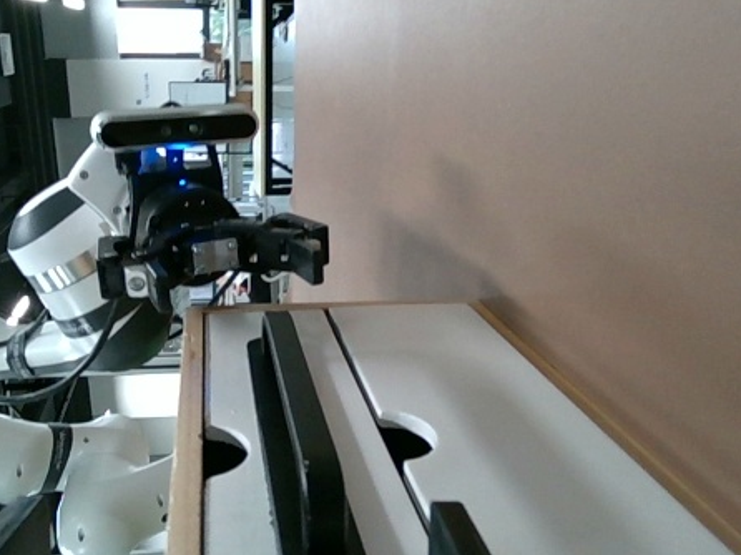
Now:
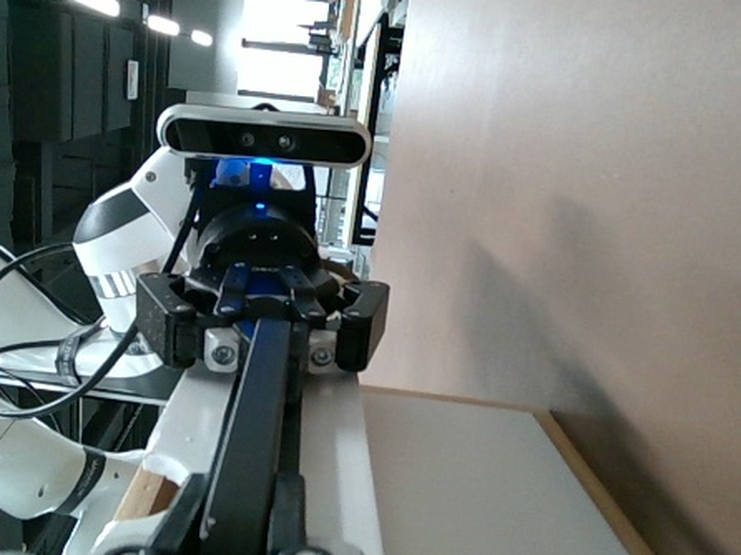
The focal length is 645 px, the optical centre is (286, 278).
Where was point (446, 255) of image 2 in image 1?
[369, 189]
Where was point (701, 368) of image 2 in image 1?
[587, 239]
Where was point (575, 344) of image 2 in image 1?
[493, 243]
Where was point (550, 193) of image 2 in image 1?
[458, 124]
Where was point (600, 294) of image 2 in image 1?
[508, 200]
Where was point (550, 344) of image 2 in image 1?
[473, 247]
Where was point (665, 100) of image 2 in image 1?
[540, 41]
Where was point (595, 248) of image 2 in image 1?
[500, 164]
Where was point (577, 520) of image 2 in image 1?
[514, 366]
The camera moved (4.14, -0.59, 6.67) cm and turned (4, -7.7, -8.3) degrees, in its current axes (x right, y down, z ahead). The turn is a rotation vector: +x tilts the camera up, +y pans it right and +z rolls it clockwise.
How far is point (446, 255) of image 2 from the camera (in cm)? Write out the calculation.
Same point in image 1: (369, 189)
Lens distortion: small
With the camera's turn undone = (369, 189) rotated by (-4, 7.7, 8.3) degrees = (467, 252)
Disparity in x = 467 − 446 = 21 px
Pixels from centre = 467 − 286 = 181 px
Depth = (focal length × move right − pixels from centre × move ahead) ÷ disparity = (645 × 4.14 − 181 × 6.67) ÷ 21 = (2670.3 − 1207.27) ÷ 21 = 1463.03 ÷ 21 = 69.7 cm
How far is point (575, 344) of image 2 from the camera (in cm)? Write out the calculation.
Same point in image 1: (493, 243)
Lens distortion: small
With the camera's turn undone = (493, 243) rotated by (-4, 7.7, 8.3) degrees = (593, 326)
Disparity in x = 593 − 575 = 18 px
Pixels from centre = 593 − 286 = 307 px
Depth = (focal length × move right − pixels from centre × move ahead) ÷ disparity = (645 × 4.14 − 307 × 6.67) ÷ 18 = (2670.3 − 2047.69) ÷ 18 = 622.61 ÷ 18 = 34.6 cm
